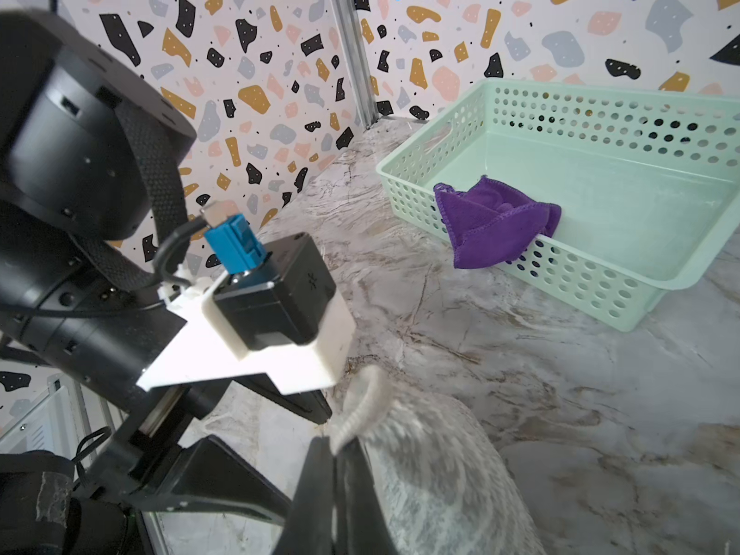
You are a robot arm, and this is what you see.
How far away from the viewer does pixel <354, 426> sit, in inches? Approximately 3.7 inches.
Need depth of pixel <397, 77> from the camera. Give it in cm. Approximately 65.5 centimetres.
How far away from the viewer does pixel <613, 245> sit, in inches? Approximately 14.9 inches.
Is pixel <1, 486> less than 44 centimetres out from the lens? Yes.
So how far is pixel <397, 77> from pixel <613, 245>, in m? Approximately 0.499 metres.
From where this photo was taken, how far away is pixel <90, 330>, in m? Approximately 0.122 metres.
